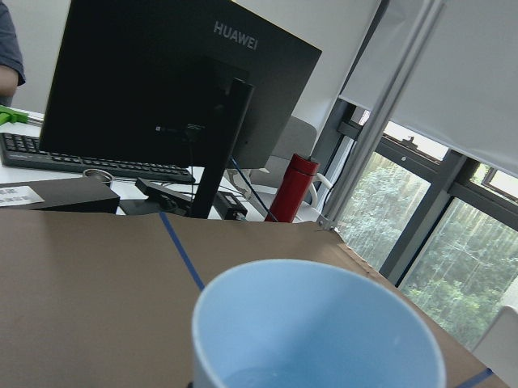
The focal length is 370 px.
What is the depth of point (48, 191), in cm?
58.3
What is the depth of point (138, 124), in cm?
62.2
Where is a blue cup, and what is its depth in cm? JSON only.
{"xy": [279, 322], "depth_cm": 17.5}
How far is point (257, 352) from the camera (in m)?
0.172
